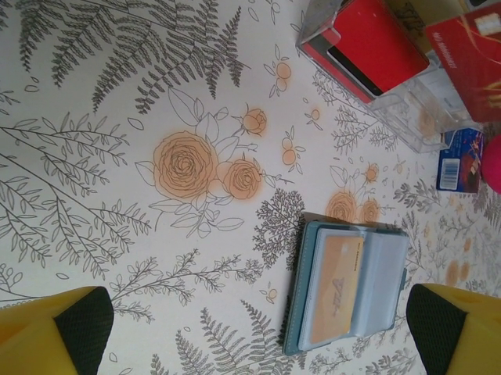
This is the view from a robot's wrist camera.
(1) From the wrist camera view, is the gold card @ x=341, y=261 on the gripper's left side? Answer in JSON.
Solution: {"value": false}
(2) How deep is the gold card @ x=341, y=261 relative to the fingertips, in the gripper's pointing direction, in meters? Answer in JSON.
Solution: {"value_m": 0.130}
